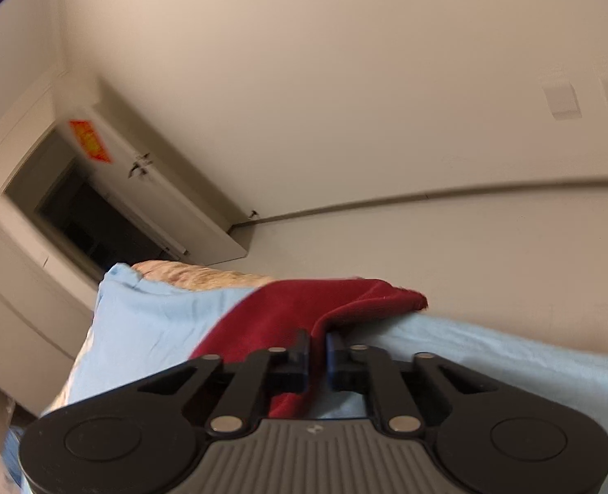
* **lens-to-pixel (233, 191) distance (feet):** 7
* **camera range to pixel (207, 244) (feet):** 8
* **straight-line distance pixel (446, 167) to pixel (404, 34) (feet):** 2
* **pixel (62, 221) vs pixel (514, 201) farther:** pixel (62, 221)
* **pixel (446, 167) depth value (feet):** 4
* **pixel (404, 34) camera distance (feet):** 2
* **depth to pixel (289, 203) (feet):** 6
